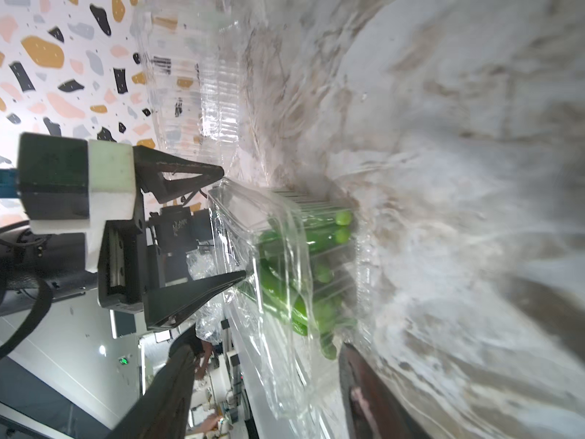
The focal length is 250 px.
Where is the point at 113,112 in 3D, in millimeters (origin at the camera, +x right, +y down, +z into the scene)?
(-447, -250, 568)

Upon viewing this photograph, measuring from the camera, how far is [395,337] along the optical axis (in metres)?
0.148

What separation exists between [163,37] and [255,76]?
45.1cm

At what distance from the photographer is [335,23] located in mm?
143

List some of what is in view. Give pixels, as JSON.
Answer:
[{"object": "clear container", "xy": [243, 201]}]

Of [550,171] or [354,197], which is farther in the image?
[354,197]

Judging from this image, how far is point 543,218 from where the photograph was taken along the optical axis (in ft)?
0.275

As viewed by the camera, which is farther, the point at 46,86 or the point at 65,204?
the point at 46,86

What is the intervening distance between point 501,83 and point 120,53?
693 mm

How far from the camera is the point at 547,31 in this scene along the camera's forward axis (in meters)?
0.076

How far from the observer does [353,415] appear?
0.086 metres

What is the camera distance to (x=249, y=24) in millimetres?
245

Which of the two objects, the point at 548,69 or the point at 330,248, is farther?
the point at 330,248

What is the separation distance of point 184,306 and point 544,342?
17.3 centimetres

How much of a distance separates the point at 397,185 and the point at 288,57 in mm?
134

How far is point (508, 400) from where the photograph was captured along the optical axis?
10.3 cm

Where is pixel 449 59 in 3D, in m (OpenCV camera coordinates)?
(0.057, -0.055, 0.097)

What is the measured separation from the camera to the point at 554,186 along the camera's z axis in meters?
0.081
